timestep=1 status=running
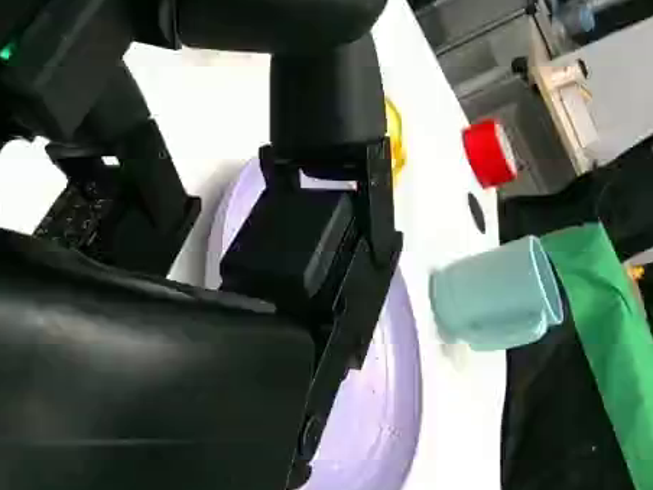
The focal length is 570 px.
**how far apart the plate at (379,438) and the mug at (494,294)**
roughly 18.4 cm

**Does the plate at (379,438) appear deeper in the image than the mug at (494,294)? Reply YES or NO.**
NO

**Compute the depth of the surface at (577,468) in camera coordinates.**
roughly 87.0 cm

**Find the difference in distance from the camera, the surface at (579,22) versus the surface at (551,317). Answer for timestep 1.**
roughly 184.9 cm

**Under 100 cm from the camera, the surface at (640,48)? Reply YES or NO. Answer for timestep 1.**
NO

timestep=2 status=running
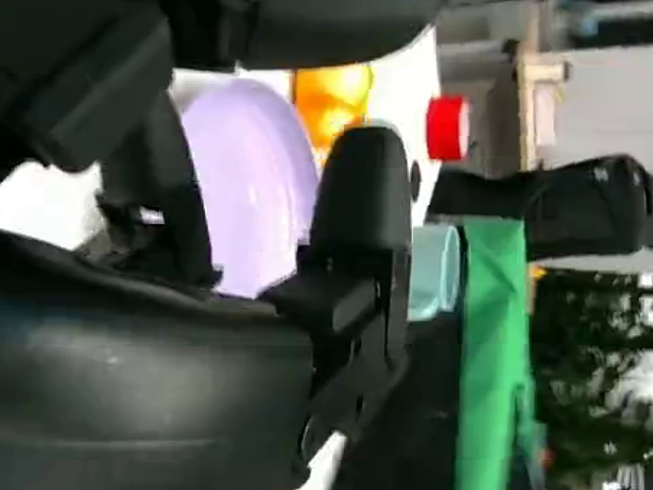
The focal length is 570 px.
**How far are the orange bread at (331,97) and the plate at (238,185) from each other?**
roughly 10.1 cm

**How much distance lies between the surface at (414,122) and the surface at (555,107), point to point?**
roughly 158.5 cm

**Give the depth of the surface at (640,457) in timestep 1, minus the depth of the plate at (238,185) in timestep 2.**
49.4 cm

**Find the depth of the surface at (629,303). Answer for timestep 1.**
roughly 106.6 cm

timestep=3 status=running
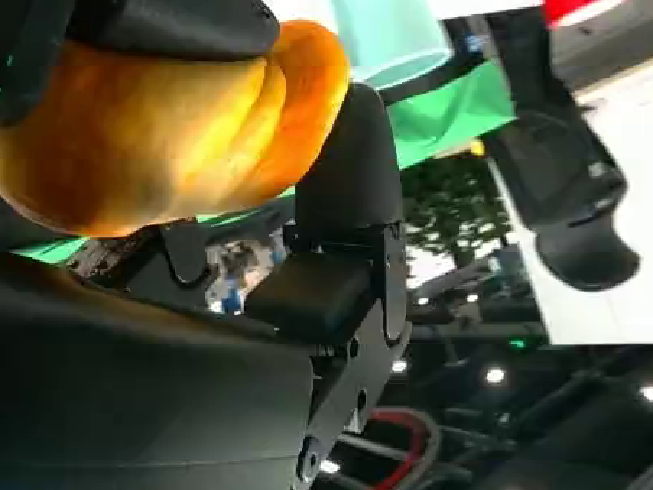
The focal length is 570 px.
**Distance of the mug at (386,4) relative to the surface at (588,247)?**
roughly 124.6 cm

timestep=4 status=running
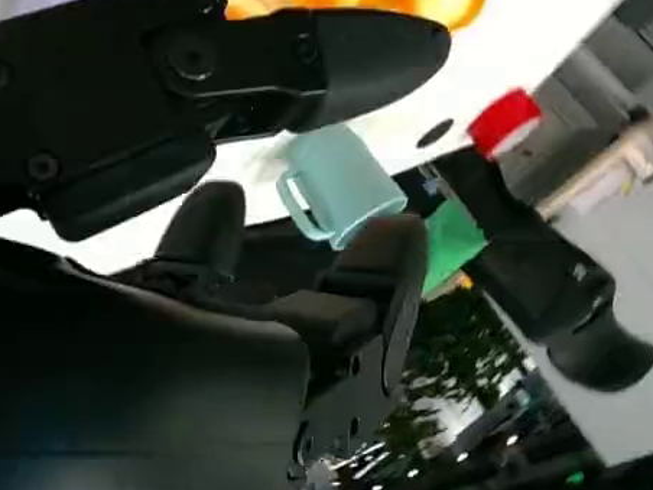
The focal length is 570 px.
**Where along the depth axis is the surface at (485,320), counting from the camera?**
roughly 510.5 cm

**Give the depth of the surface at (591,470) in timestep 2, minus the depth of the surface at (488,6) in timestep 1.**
232.0 cm

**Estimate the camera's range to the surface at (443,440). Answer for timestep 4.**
roughly 510.4 cm

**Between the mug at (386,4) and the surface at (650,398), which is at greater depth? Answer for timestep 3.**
the surface at (650,398)

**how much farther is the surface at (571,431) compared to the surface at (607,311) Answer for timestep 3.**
roughly 133.6 cm

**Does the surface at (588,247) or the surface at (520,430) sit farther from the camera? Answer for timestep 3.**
the surface at (520,430)

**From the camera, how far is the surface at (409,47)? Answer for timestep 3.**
roughly 37.6 cm

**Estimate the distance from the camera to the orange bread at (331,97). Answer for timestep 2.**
roughly 39.1 cm

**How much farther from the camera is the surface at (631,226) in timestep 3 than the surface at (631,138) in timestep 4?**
37.9 cm

